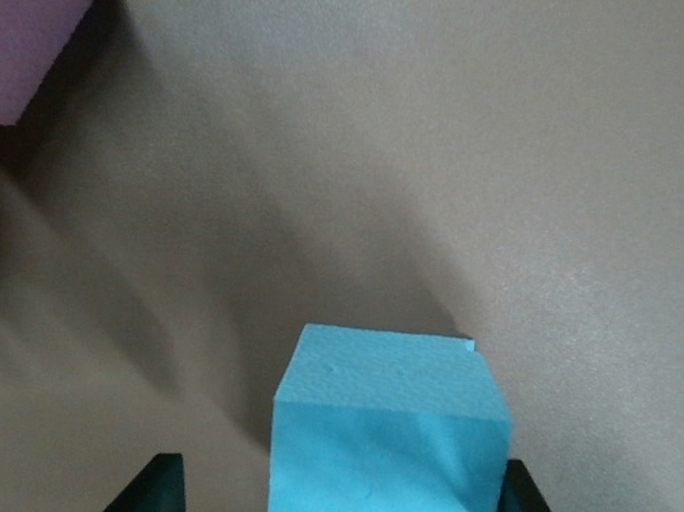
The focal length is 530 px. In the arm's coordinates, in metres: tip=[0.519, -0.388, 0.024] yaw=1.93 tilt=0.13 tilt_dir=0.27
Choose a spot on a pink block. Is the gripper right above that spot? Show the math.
Pink block: at (7, 8)
Spot straight below the gripper: (340, 485)
Gap right in the image ≈ -0.082 m
Gap up in the image ≈ 0.139 m
Image right, in the arm's axes = (cos(yaw), sin(yaw)) = (cos(1.93), sin(1.93)) = (-0.352, 0.936)
Image up, in the arm's axes = (-sin(yaw), cos(yaw)) = (-0.936, -0.352)
Move = gap right * image right + gap up * image up = -0.082 * (-0.352, 0.936) + 0.139 * (-0.936, -0.352) = (-0.101, -0.126) m
Goal = tip + move = (0.519, -0.388) + (-0.101, -0.126) = (0.418, -0.514) m
Distance to move = sqrt((-0.101)^2 + (-0.126)^2) = 0.161 m
Lined up (within 0.02 m)? 0.161 >= 0.02, so no
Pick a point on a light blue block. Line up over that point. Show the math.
Light blue block: at (391, 422)
Spot straight below the gripper: (340, 485)
Gap right in the image ≈ 0.016 m
Gap up in the image ≈ 0.036 m
Image right, in the arm's axes = (cos(yaw), sin(yaw)) = (cos(1.93), sin(1.93)) = (-0.352, 0.936)
Image up, in the arm's axes = (-sin(yaw), cos(yaw)) = (-0.936, -0.352)
Move = gap right * image right + gap up * image up = 0.016 * (-0.352, 0.936) + 0.036 * (-0.936, -0.352) = (-0.039, 0.002) m
Goal = tip + move = (0.519, -0.388) + (-0.039, 0.002) = (0.480, -0.386) m
Distance to move = sqrt((-0.039)^2 + 0.002^2) = 0.039 m
Lined up already (within 0.02 m)? 0.039 >= 0.02, so no
